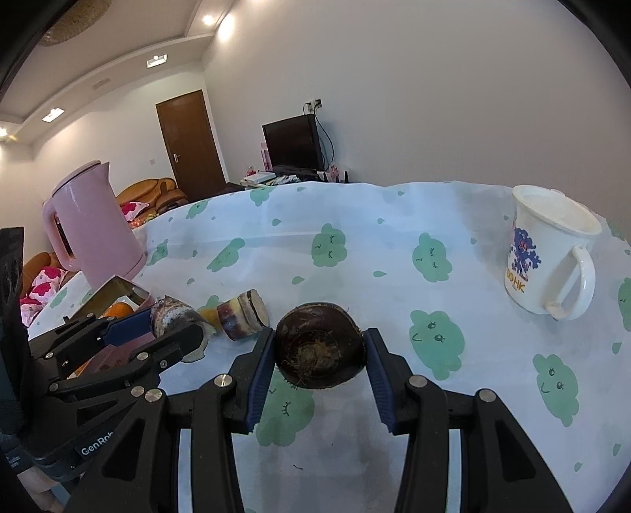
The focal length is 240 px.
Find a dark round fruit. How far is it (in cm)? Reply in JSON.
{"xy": [318, 342], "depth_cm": 10.5}
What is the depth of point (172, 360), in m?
0.11
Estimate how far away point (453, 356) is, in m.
0.15
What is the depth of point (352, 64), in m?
1.06
